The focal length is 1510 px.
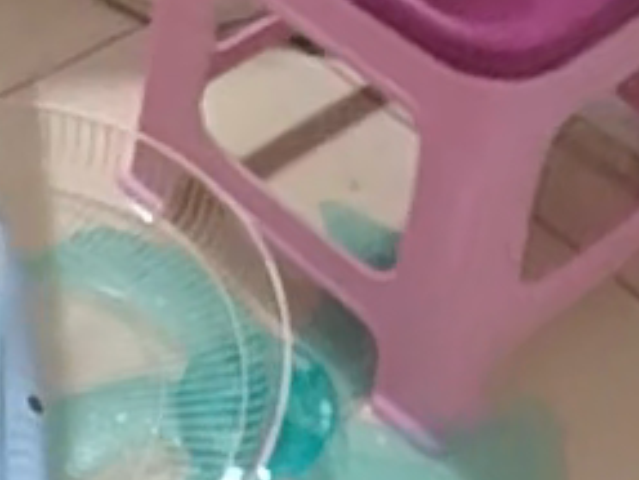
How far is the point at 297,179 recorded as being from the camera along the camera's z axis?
106.2cm

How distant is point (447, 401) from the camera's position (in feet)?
3.093

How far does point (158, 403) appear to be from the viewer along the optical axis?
89.9 cm

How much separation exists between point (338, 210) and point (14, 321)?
45.0 centimetres

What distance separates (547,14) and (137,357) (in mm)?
324

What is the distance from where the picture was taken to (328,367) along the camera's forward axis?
93.7cm

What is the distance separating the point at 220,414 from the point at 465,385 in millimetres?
154

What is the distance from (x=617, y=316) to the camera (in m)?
0.958

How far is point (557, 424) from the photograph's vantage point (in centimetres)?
91.4

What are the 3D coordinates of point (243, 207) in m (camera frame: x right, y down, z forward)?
(-0.046, -0.020, 0.926)

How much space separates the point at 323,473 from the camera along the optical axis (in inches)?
34.87

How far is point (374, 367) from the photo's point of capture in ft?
3.064

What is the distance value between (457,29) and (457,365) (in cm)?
25.2

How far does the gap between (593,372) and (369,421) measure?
0.456 ft

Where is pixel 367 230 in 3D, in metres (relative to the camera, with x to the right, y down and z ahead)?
(0.031, -0.006, 0.994)

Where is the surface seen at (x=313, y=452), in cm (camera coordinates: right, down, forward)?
(-0.4, 12.2, 88.6)

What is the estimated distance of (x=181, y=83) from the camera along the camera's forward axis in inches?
37.73
